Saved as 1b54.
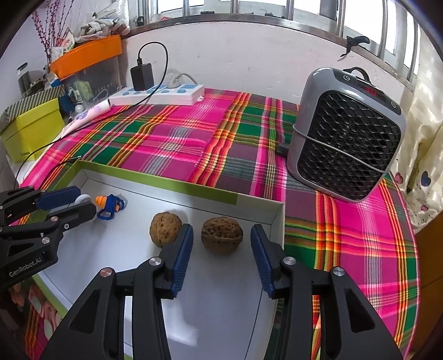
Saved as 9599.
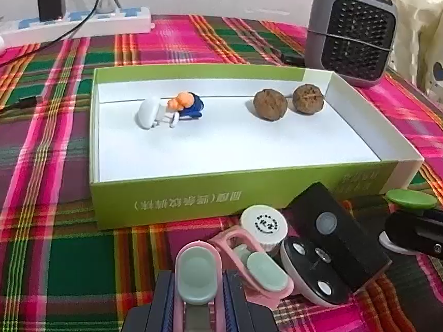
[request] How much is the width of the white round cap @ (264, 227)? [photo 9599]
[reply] About 2.6cm, judging by the image.
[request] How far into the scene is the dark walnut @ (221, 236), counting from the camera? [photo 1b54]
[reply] About 12.0cm.
